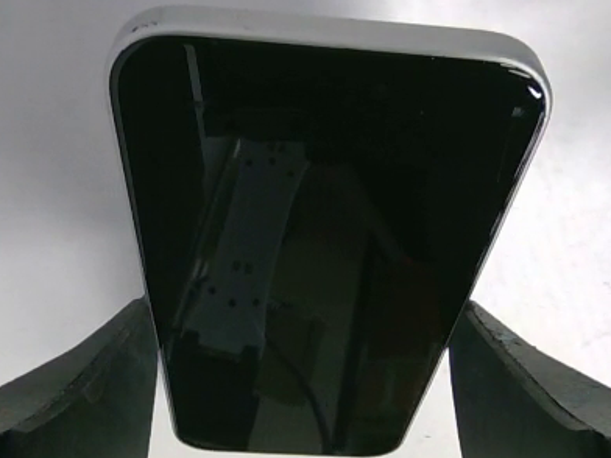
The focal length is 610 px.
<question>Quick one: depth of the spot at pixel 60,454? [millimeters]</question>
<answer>81 mm from the camera.</answer>
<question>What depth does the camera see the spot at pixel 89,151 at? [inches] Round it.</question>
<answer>About 6 in from the camera.</answer>
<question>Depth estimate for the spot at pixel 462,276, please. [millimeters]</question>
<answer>123 mm or so.</answer>
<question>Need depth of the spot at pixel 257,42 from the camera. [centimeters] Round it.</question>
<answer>The camera is 9 cm from the spot at pixel 257,42.</answer>
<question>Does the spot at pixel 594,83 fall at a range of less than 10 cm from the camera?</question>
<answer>no</answer>
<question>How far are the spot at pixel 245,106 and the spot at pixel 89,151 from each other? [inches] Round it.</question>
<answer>Just about 3 in.</answer>
